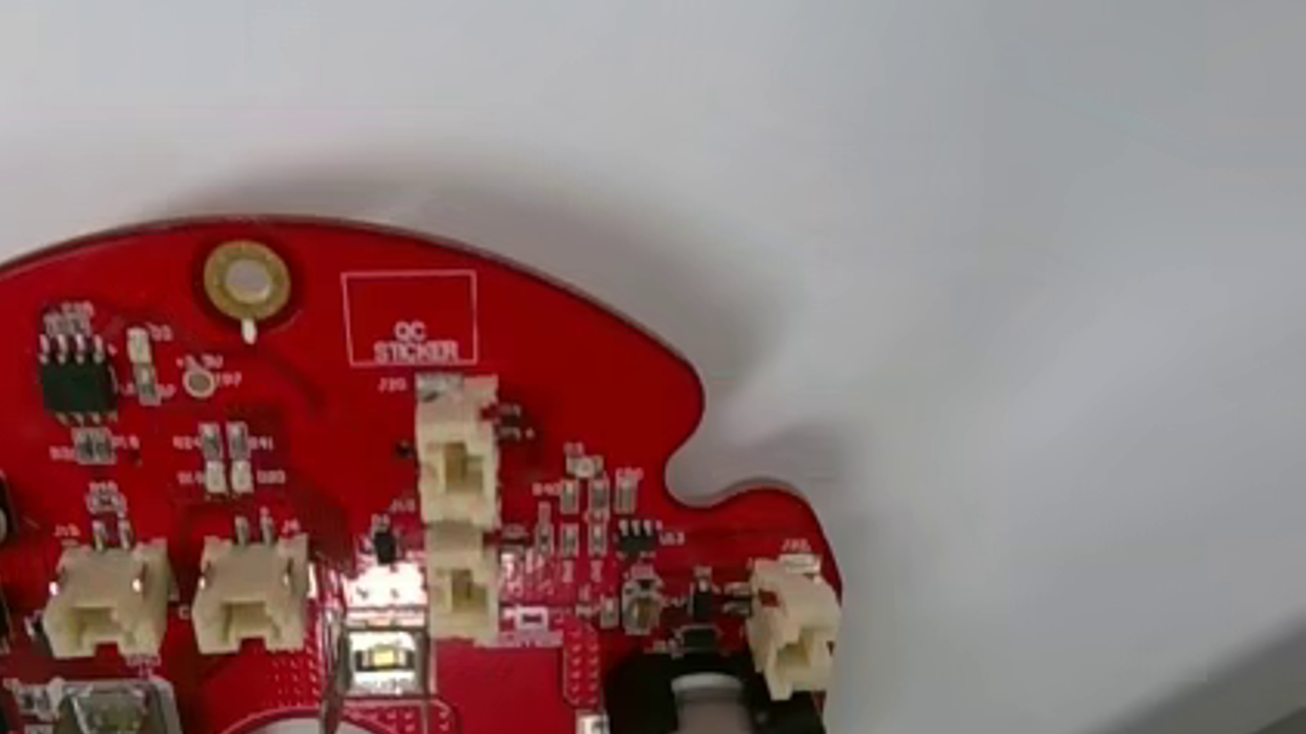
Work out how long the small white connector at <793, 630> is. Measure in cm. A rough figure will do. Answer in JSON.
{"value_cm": 1}

